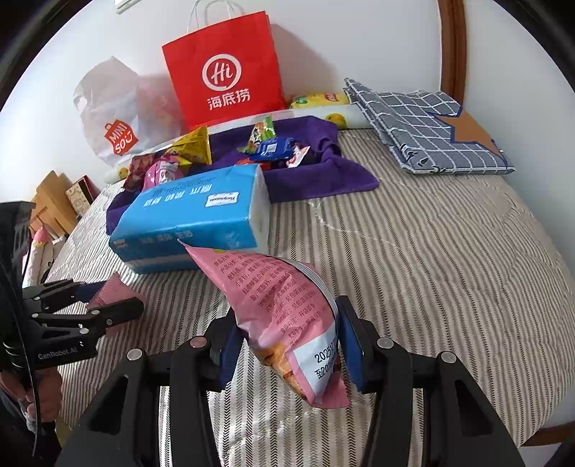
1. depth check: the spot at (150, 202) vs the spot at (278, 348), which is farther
The farther one is the spot at (150, 202).
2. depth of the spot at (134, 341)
The spot at (134, 341) sits about 5.9 inches away.
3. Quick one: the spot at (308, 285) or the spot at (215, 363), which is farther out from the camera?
the spot at (308, 285)
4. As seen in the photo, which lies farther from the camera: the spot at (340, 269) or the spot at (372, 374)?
The spot at (340, 269) lies farther out.
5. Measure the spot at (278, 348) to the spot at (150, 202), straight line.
I'd say 7.4 inches.
